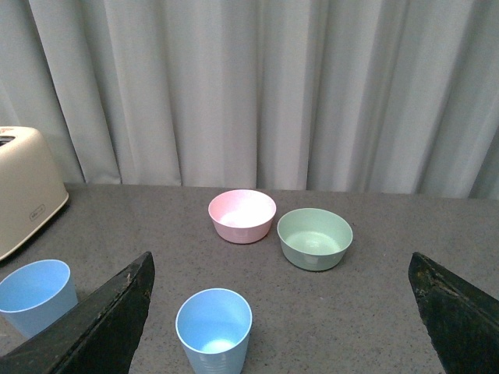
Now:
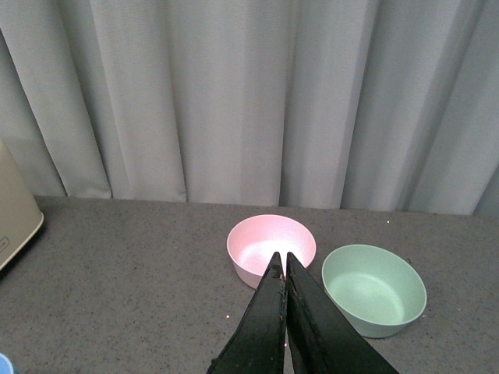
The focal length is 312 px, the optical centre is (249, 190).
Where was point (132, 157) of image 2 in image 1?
[138, 148]
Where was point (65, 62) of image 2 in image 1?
[88, 75]
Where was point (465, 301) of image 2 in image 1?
[390, 249]
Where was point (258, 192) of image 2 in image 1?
[238, 177]
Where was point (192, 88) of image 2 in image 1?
[184, 93]
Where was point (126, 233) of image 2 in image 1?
[133, 207]
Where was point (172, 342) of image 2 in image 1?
[165, 273]
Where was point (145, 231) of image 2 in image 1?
[147, 205]
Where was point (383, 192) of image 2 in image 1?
[340, 176]
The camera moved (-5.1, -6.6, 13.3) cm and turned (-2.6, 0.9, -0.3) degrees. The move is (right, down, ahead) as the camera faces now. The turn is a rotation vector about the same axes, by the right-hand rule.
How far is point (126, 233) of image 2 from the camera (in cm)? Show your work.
In image 1: (133, 207)
Lens distortion: small
Corrected for the turn = (133, 207) rotated by (2.6, -0.9, 0.3) degrees = (128, 192)
Disparity in y = 192 - 233 = -41 px
Pixels from centre = 192 - 190 = 2 px
Depth = (focal length * move down - pixels from centre * move ahead) / disparity = (312 * (-6.6) - 2 * 13.3) / (-41) = (-2059.2 - 26.6) / (-41) = -2085.8 / (-41) = 50.9 cm
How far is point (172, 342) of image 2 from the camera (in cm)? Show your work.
In image 1: (165, 273)
Lens distortion: small
Corrected for the turn = (165, 273) rotated by (2.6, -0.9, 0.3) degrees = (160, 258)
Disparity in y = 258 - 342 = -84 px
Pixels from centre = 258 - 190 = 68 px
Depth = (focal length * move down - pixels from centre * move ahead) / disparity = (312 * (-6.6) - 68 * 13.3) / (-84) = (-2059.2 - 904.4) / (-84) = -2963.6 / (-84) = 35.3 cm
